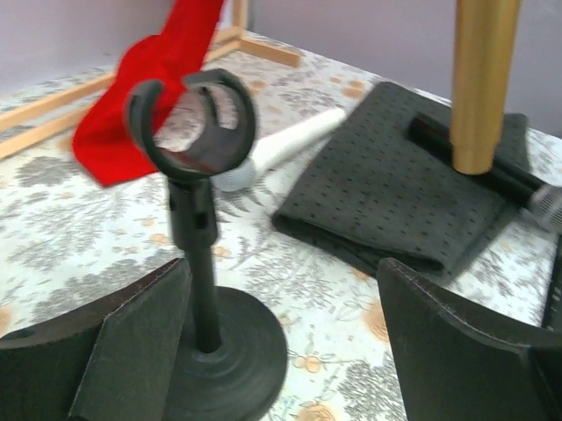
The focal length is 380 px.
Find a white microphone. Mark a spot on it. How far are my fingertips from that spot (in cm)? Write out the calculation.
Where the fingertips would meet: at (286, 262), depth: about 14.9 cm
White microphone: at (277, 146), depth: about 43.4 cm
Ahead = object depth - fingertip depth = 43.4 - 14.9 = 28.5 cm
Right of the fingertips: about -1.4 cm
Down from the fingertips: about -9.6 cm
Distance = sqrt(ahead^2 + right^2 + down^2) = sqrt(28.5^2 + (-1.4)^2 + (-9.6)^2) = 30.1 cm
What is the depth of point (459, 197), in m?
0.422
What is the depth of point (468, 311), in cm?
9.0
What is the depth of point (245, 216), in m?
0.390
